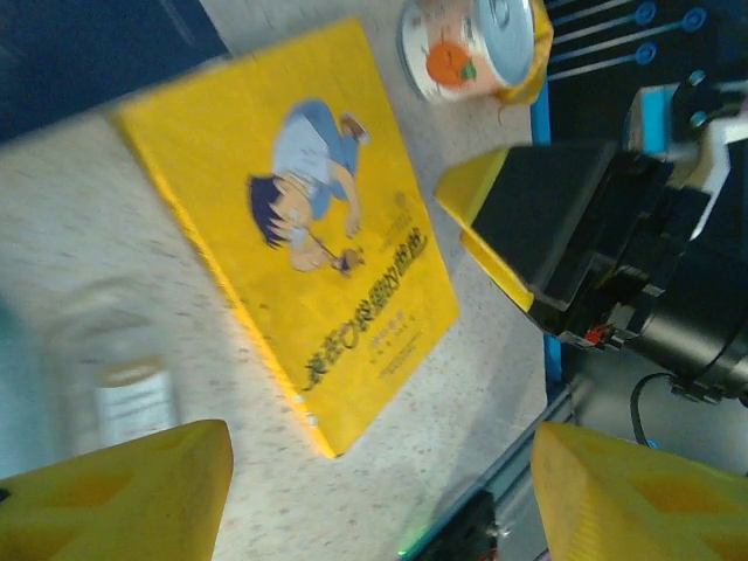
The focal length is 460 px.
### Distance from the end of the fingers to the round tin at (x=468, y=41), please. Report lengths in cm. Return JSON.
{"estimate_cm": 26.3}

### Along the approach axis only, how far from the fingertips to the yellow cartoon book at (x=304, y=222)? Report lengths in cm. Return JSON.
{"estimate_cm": 15.7}

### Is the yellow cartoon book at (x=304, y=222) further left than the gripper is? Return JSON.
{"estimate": true}

